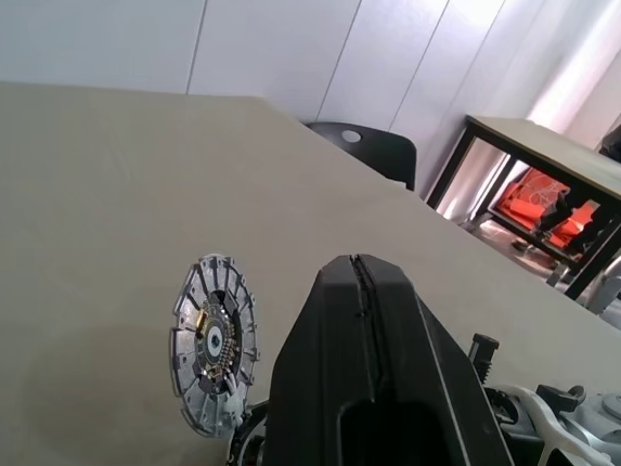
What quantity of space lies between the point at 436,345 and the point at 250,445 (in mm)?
185

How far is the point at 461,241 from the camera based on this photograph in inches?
24.25

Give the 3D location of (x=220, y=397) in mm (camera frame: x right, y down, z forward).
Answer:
(-44, 81, 208)

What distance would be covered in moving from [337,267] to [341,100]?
3.132 feet

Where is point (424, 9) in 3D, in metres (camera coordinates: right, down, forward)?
(0.276, -0.544, 1.019)

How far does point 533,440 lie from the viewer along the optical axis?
0.220 metres

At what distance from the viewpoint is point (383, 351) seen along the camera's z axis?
65 mm

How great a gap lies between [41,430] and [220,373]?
0.096 metres

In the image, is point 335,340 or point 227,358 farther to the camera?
point 227,358

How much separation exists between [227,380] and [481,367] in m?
0.149

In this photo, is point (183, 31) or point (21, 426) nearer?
point (21, 426)

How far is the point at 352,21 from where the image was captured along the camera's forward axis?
0.884 m

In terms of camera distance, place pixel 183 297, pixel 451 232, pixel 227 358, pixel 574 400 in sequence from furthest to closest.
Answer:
pixel 451 232 → pixel 574 400 → pixel 227 358 → pixel 183 297

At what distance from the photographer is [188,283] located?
19.3 cm

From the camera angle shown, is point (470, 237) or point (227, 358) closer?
point (227, 358)

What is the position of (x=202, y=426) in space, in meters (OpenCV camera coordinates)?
(-0.049, 0.087, 0.191)

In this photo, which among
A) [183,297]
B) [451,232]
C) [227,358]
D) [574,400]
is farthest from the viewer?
[451,232]

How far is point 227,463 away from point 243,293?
8.9 centimetres

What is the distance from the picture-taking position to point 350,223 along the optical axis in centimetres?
52.5

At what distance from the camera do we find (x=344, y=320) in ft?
0.231

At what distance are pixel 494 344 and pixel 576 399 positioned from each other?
0.073m

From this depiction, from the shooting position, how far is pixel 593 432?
0.254 meters

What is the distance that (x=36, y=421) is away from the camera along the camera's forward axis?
21.6 cm
